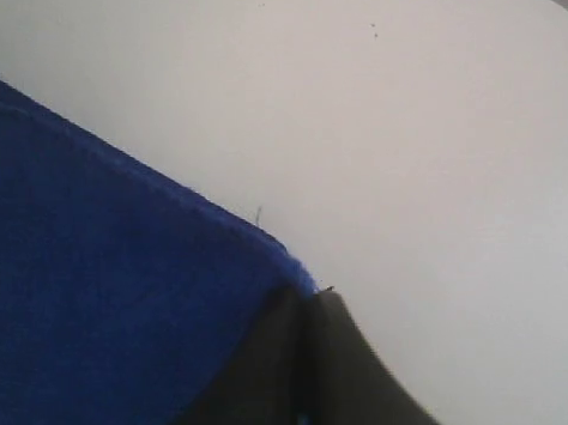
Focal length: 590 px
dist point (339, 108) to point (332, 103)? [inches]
Roughly 0.2 in.
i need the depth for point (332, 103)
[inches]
Point (332, 103) sits about 11.8 in away.
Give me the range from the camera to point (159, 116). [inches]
Its depth is about 10.8 in.
